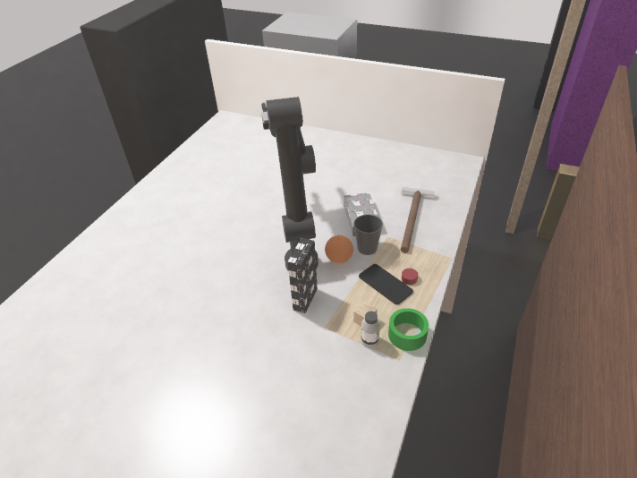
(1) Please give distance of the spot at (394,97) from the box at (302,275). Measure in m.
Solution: 0.92
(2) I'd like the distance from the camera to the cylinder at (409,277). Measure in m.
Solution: 1.37
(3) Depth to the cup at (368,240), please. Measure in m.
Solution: 1.42
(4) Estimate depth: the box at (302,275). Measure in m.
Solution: 1.22
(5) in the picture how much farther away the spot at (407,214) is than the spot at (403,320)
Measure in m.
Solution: 0.34
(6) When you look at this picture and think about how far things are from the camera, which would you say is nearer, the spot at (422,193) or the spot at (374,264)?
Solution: spot at (374,264)
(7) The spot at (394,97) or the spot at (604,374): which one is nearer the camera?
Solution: spot at (604,374)
